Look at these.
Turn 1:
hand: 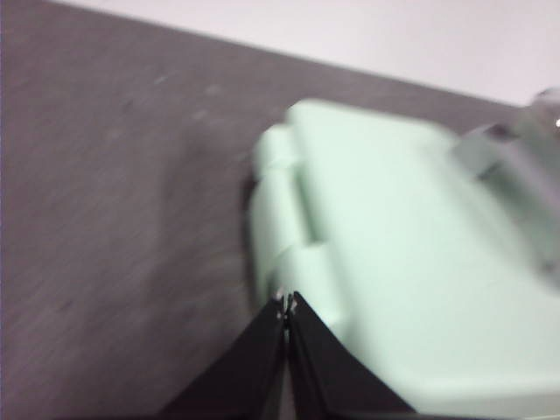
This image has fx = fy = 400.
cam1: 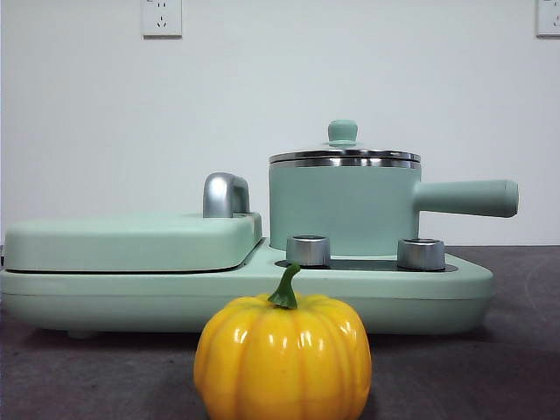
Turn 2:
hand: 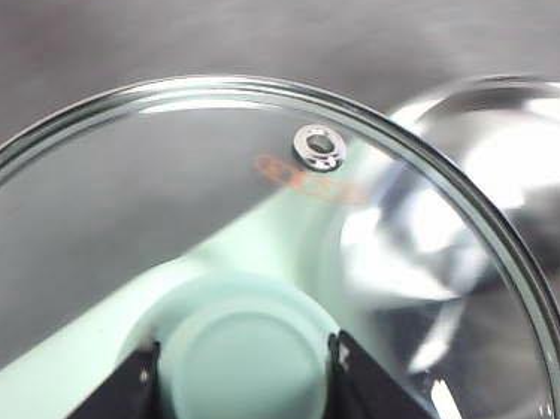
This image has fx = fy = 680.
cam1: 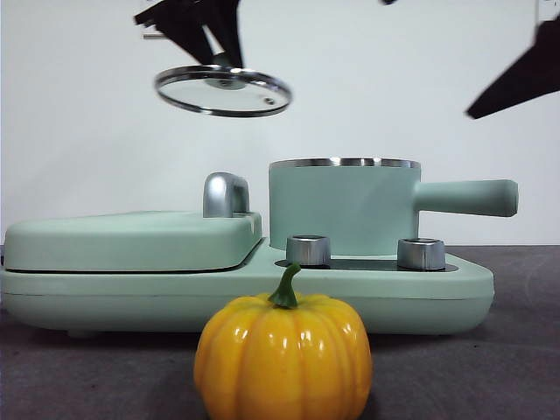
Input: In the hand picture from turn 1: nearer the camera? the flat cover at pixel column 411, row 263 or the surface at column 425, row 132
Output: the flat cover at pixel column 411, row 263
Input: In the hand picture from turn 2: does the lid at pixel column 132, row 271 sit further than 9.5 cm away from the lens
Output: yes
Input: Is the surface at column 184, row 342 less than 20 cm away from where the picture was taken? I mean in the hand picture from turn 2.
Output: yes
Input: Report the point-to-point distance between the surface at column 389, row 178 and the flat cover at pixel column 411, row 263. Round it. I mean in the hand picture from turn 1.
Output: 8 cm
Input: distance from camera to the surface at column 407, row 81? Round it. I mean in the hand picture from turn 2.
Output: 43 cm
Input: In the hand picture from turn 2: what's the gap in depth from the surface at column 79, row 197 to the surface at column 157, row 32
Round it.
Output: 26 cm
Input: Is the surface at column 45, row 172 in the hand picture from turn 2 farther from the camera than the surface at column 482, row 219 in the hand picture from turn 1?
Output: no
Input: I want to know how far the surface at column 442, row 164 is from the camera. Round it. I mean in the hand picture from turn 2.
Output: 17 cm
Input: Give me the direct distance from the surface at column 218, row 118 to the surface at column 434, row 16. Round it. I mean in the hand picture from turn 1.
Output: 46 cm
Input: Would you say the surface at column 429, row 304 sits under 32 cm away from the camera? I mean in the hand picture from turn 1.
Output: yes
